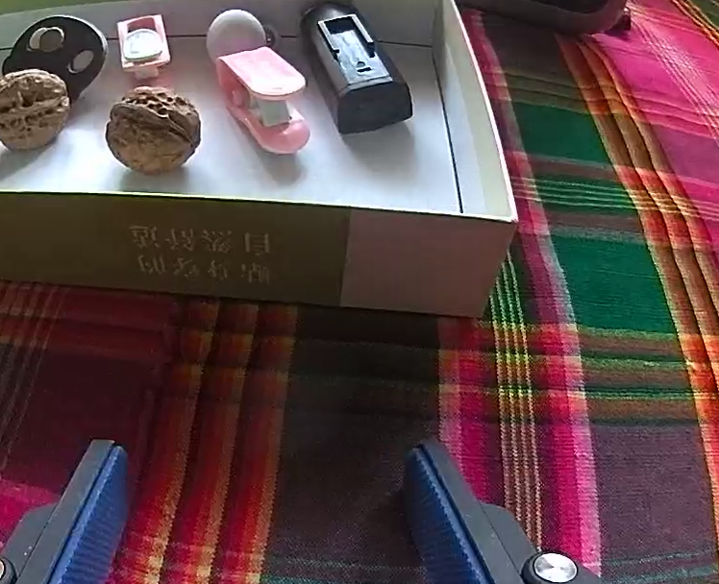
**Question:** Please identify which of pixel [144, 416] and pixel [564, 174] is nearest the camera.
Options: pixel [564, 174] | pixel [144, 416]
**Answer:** pixel [144, 416]

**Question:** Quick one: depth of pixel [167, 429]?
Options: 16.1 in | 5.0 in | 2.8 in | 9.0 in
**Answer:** 5.0 in

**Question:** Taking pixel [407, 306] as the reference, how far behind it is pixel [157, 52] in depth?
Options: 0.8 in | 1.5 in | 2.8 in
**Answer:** 1.5 in

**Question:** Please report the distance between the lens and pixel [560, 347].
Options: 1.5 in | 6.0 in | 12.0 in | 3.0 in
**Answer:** 6.0 in

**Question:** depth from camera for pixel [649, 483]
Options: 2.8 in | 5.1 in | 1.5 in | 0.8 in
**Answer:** 5.1 in

